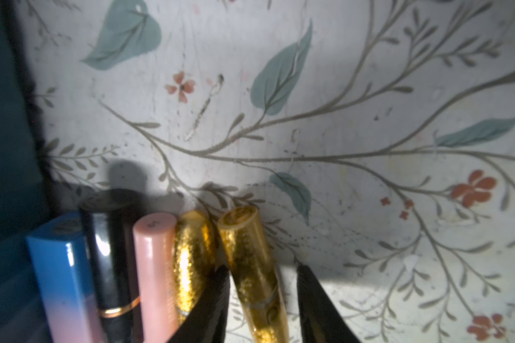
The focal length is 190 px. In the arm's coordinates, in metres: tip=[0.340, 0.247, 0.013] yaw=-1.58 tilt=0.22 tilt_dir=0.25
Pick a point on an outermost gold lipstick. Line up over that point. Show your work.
Outermost gold lipstick: at (249, 252)
Spot straight below the gripper: (267, 277)
Error right in the picture ~ -0.006 m
Error up in the picture ~ 0.023 m
Picture right, in the arm's axes = (cos(yaw), sin(yaw)) = (cos(-1.58), sin(-1.58)) = (-0.009, -1.000)
Picture up, in the arm's axes = (-sin(yaw), cos(yaw)) = (1.000, -0.009)
Move = error right * picture right + error up * picture up = -0.006 * (-0.009, -1.000) + 0.023 * (1.000, -0.009) = (0.023, 0.006) m
Target = tip + move = (0.340, 0.247) + (0.023, 0.006) = (0.363, 0.253) m
Distance to move = sqrt(0.023**2 + 0.006**2) = 0.024 m
Lined up already (within 0.02 m)? 0.024 >= 0.02, so no
